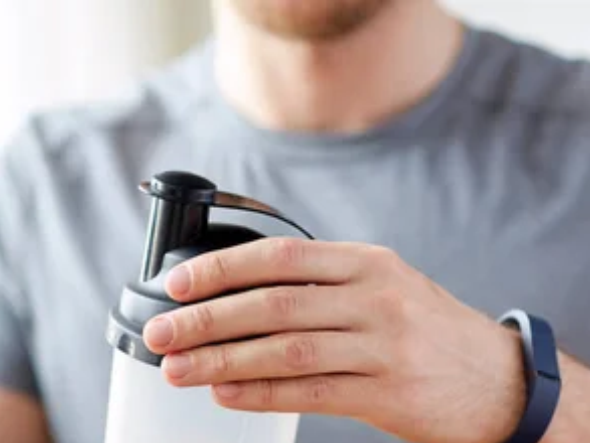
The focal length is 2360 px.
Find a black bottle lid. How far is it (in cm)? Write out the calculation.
Pixel: (176, 248)
Edges: (113, 345), (216, 188)
Span in pixels = √((216 - 113)² + (345 - 188)²) = 188 px
Actual span ≈ 7.8 cm
Distance from the camera = focal length × actual span / span in pixels = 2360 × 7.8 / 188 = 97.9 cm
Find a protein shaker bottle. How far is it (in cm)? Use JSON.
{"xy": [196, 417], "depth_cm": 100.2}
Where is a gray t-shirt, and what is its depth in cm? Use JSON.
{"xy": [496, 236], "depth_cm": 142.2}
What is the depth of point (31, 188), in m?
1.52
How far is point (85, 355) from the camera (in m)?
1.46
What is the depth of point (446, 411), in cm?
107.9
